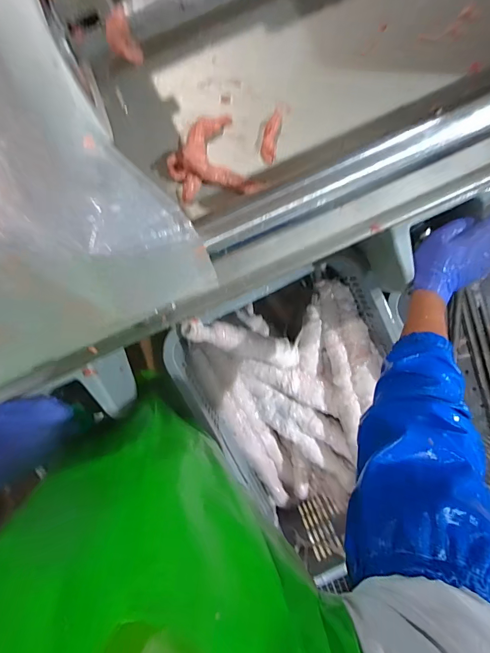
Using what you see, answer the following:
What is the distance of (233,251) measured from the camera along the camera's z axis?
0.37 m

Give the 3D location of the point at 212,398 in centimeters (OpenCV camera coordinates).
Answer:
(-6.3, 13.9, 72.4)

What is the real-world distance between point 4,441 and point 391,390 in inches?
17.65

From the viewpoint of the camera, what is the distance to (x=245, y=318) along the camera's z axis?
2.519 ft

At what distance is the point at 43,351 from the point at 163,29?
391 mm

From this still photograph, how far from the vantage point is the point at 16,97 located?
0.611ft

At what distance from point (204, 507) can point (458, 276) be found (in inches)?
17.03

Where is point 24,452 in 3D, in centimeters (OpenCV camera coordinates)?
(-25.7, 14.7, 43.7)

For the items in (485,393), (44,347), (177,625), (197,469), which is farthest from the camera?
(485,393)

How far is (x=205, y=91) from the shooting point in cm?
44.1

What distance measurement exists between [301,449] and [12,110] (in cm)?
72.9

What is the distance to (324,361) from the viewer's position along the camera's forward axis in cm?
75.4

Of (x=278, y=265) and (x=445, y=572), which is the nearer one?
(x=445, y=572)

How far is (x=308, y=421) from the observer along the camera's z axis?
749mm

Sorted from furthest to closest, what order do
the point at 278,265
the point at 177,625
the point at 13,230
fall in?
the point at 278,265 → the point at 177,625 → the point at 13,230

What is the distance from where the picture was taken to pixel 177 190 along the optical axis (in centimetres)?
44.6

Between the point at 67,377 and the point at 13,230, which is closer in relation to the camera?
the point at 13,230

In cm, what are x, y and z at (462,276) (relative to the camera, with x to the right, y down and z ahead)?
(29.0, -6.7, 50.8)

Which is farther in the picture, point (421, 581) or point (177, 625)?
point (421, 581)

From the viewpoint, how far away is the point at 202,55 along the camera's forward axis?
1.420 feet

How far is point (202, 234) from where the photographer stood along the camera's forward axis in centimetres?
37.8

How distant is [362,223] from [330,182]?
11.2 centimetres

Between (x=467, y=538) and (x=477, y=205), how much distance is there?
410mm
